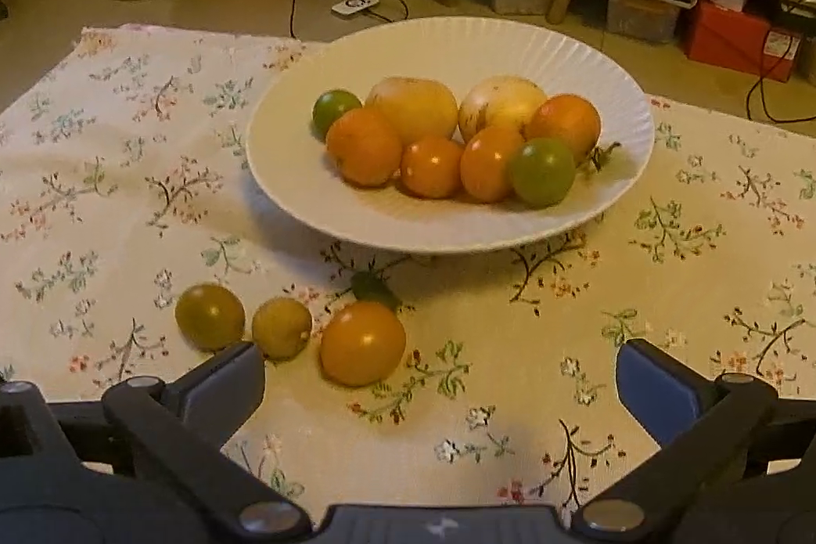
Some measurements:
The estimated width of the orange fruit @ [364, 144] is 1.3 inches.
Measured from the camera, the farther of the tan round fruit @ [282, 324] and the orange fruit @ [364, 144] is the orange fruit.
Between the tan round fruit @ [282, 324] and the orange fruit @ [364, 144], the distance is 3.6 inches.
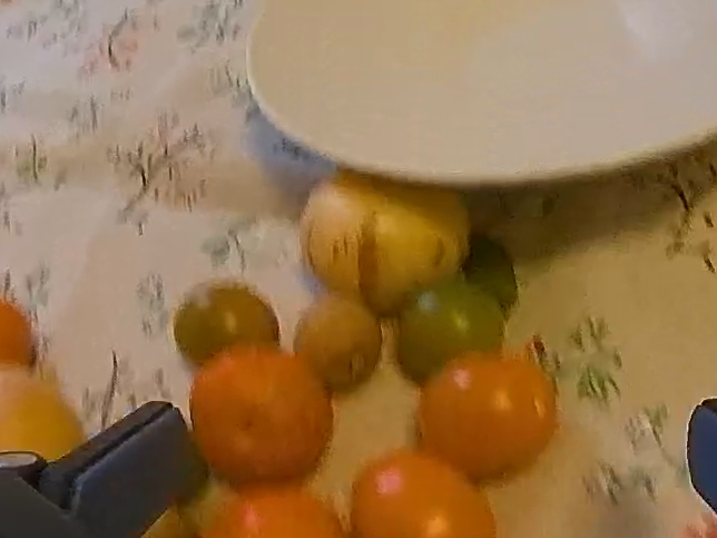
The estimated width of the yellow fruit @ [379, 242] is 1.8 inches.
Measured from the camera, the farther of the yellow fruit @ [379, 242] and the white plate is the white plate.
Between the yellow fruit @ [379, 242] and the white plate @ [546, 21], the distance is 5.6 inches.
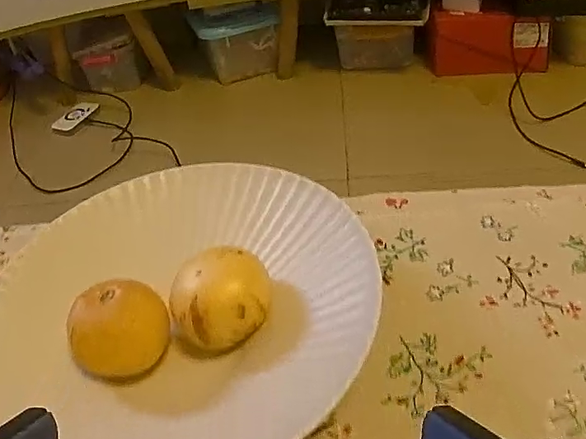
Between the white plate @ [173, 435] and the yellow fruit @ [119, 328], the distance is 2.3 inches.
